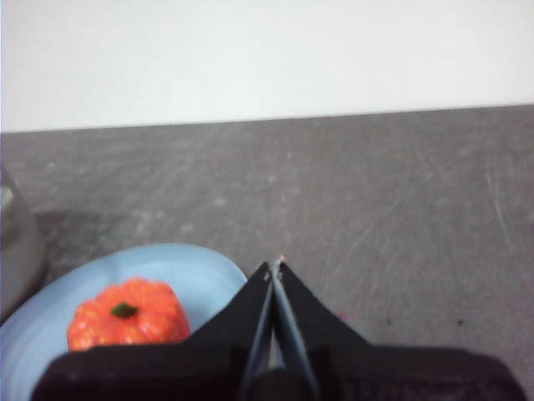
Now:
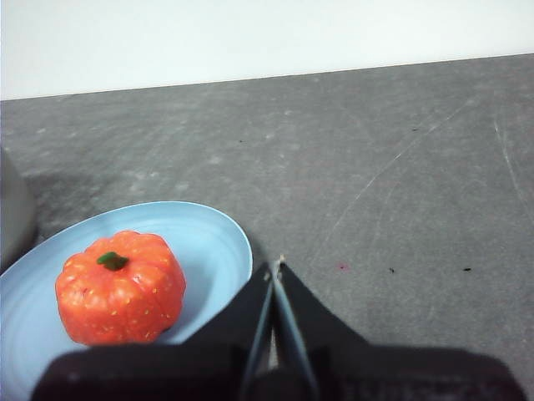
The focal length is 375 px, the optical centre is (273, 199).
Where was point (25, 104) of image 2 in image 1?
[35, 137]
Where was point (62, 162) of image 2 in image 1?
[70, 199]
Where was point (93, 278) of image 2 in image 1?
[104, 326]
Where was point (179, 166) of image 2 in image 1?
[185, 207]
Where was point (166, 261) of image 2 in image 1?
[172, 310]
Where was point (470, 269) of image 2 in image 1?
[462, 323]
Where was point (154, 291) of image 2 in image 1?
[161, 339]
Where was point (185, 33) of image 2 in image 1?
[194, 76]
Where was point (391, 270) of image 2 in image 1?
[388, 321]
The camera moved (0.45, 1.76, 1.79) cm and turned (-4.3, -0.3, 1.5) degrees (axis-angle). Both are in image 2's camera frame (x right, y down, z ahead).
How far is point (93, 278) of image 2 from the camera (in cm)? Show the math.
Same point in image 1: (104, 326)
Lens distortion: small
Without the rotation = (104, 326) rotated by (4.3, 0.3, -1.5) degrees = (113, 299)
Parallax in y = 299 - 278 = 21 px
Pixels from centre = 299 - 199 = 100 px
Depth = (focal length * move down - pixels from centre * move ahead) / parallax = (375 * 1.76 - 100 * 1.79) / 21 = (660 - 179) / 21 = 481 / 21 = 22.9 cm
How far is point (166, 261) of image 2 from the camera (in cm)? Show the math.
Same point in image 1: (172, 310)
Lens distortion: small
Without the rotation = (172, 310) rotated by (4.3, 0.3, -1.5) degrees = (179, 282)
Parallax in y = 282 - 261 = 21 px
Pixels from centre = 282 - 199 = 83 px
Depth = (focal length * move down - pixels from centre * move ahead) / parallax = (375 * 1.76 - 83 * 1.79) / 21 = (660 - 148.57) / 21 = 511.43 / 21 = 24.4 cm
